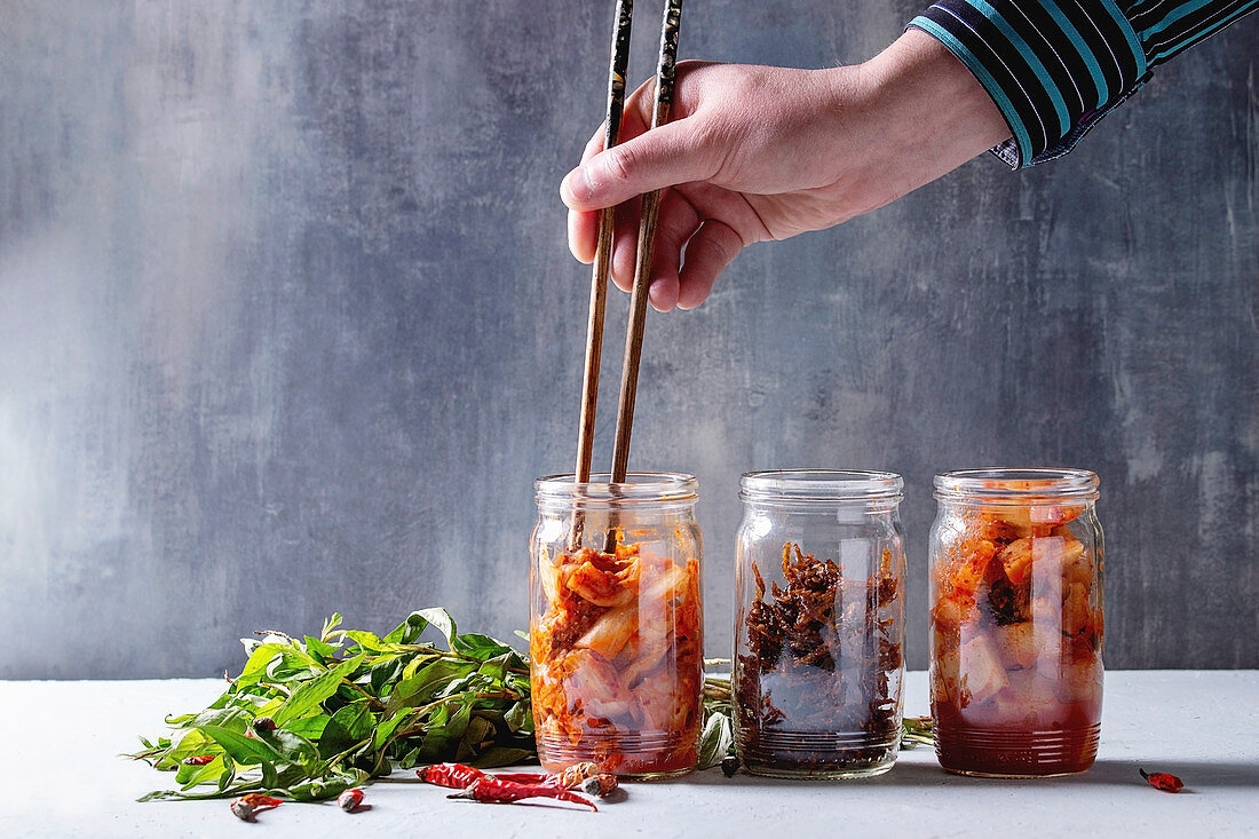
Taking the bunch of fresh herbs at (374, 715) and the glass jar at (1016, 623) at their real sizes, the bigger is the bunch of fresh herbs.
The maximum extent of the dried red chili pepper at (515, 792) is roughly 0.07 m.
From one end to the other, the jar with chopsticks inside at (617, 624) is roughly 0.13 m.
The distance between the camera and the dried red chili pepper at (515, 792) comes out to 0.71 m.
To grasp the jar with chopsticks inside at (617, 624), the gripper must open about 0.07 m.
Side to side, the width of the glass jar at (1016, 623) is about 0.07 m.
